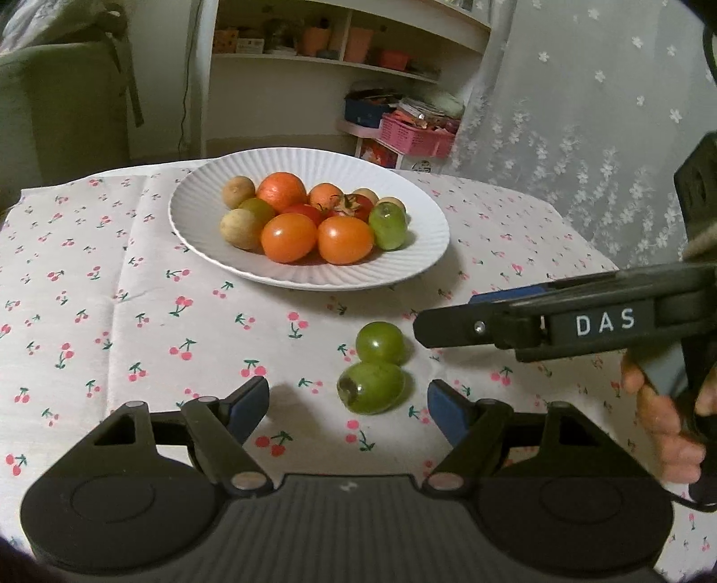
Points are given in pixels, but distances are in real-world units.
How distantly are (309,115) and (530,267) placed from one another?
1.218 metres

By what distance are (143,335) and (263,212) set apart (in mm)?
113

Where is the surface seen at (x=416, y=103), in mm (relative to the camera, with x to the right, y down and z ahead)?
(258, -775, 1087)

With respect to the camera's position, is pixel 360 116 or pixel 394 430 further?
pixel 360 116

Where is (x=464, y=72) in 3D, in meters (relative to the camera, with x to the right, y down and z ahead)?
(0.448, -0.905, 1.004)

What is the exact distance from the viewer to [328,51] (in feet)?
3.024

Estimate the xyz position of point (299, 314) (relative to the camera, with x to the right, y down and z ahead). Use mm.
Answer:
(-31, 5, 209)

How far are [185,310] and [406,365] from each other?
141 mm

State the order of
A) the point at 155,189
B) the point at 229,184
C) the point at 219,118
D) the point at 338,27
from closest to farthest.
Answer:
the point at 229,184
the point at 155,189
the point at 338,27
the point at 219,118

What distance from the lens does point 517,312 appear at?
114 millimetres

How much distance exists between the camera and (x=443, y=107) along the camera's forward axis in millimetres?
1091

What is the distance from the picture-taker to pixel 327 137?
132.0cm

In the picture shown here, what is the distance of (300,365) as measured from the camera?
0.183 meters

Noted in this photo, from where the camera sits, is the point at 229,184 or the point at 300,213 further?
the point at 229,184

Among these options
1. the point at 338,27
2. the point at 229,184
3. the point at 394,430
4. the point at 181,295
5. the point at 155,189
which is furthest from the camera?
the point at 338,27

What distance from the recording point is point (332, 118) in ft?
4.162

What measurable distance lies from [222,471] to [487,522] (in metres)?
0.053

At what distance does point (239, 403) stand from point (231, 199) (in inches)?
6.86

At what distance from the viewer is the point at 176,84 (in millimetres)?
818

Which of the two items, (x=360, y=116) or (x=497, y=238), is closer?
(x=497, y=238)

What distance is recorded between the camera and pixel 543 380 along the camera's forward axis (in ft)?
0.675

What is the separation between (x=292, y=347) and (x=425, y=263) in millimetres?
95

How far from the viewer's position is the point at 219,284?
8.35 inches
